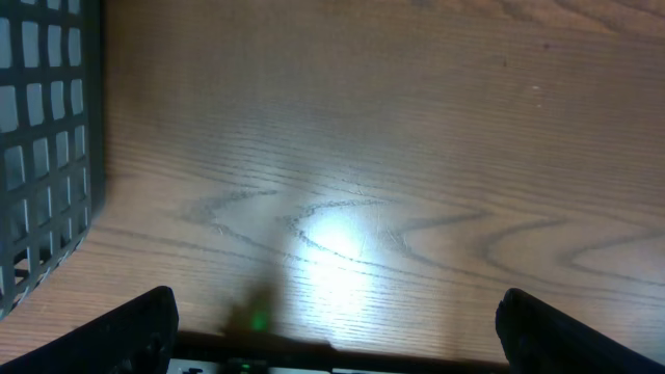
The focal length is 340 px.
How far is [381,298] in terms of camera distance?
1.268 ft

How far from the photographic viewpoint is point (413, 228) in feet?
1.171

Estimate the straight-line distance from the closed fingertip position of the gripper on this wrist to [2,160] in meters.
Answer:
0.223

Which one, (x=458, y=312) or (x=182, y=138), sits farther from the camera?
(x=458, y=312)

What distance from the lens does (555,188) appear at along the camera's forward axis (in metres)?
0.344

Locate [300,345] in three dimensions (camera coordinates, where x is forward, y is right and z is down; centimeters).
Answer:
(40.7, -4.2, 19.1)

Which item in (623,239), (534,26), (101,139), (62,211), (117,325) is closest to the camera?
(117,325)

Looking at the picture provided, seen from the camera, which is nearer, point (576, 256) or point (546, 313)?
point (546, 313)

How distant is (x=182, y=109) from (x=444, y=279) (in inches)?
12.80

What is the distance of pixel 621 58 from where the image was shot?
11.91 inches

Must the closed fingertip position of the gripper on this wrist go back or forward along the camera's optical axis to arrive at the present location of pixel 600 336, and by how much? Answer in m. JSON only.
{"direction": "back", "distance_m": 0.028}

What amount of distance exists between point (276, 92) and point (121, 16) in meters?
0.146

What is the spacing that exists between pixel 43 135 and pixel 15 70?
46 millimetres

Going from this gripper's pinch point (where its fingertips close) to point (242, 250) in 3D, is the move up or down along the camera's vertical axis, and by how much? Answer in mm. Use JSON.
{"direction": "down", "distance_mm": 35}

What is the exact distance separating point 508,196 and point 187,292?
0.364 metres

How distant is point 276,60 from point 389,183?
15.7 cm

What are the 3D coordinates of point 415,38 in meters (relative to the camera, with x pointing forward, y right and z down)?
(0.296, 0.070, -0.131)

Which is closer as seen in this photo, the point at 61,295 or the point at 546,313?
the point at 546,313

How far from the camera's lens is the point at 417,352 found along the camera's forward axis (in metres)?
0.413

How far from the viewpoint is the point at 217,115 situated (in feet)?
1.037

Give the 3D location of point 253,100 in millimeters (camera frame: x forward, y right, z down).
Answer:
(312, -76, -81)

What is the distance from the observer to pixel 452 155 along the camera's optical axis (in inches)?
13.04

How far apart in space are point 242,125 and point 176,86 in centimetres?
6.8

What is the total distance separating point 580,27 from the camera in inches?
11.56

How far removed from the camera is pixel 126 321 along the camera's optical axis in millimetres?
76

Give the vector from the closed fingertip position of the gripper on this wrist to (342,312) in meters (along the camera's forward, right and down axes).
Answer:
(0.297, 0.009, 0.111)

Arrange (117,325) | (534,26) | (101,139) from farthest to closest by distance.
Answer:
(101,139) > (534,26) > (117,325)
